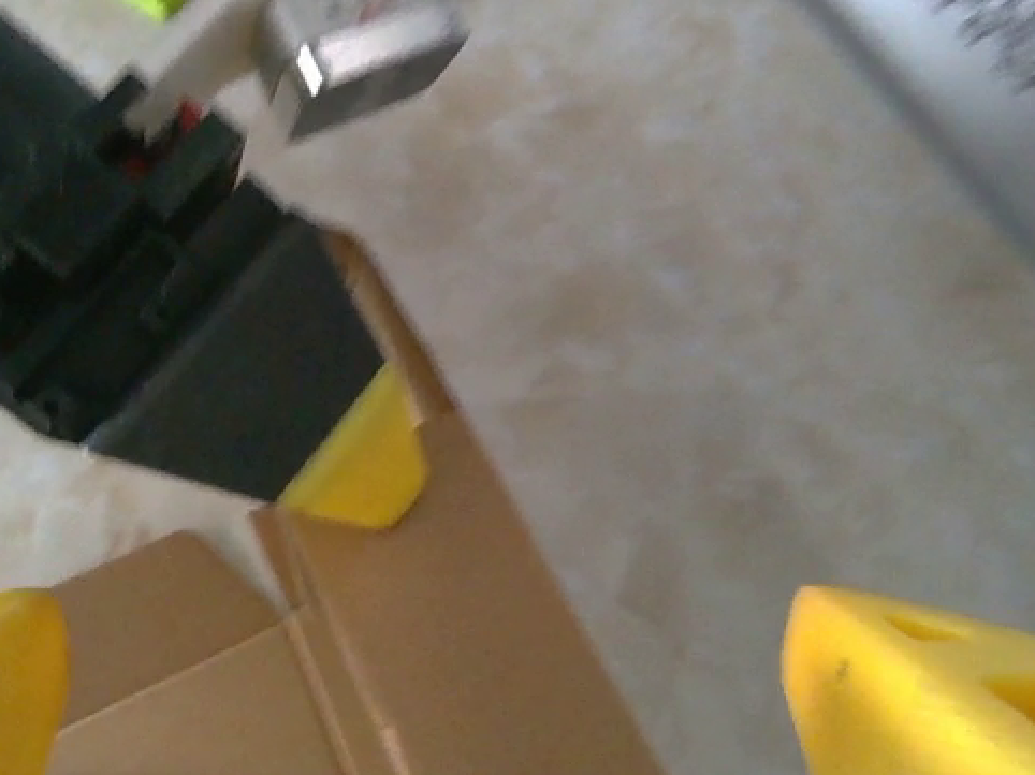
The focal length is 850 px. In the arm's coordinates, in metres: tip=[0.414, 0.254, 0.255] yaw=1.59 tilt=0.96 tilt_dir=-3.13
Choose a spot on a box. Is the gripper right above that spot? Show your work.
Box: pixel (426, 679)
Where the gripper would land: (417, 702)
Error right in the image ≈ 0.002 m
Error up in the image ≈ 0.004 m
Image right, in the arm's axes = (cos(yaw), sin(yaw)) = (cos(1.59), sin(1.59)) = (-0.019, 1.000)
Image up, in the arm's axes = (-sin(yaw), cos(yaw)) = (-1.000, -0.019)
Move = error right × image right + error up × image up = 0.002 × (-0.019, 1.000) + 0.004 × (-1.000, -0.019) = (-0.004, 0.002) m
Goal = tip + move = (0.414, 0.254) + (-0.004, 0.002) = (0.410, 0.256) m
Distance to move = √((-0.004)² + 0.002²) = 0.004 m
Lined up (within 0.02 m)? 0.004 < 0.02, so yes
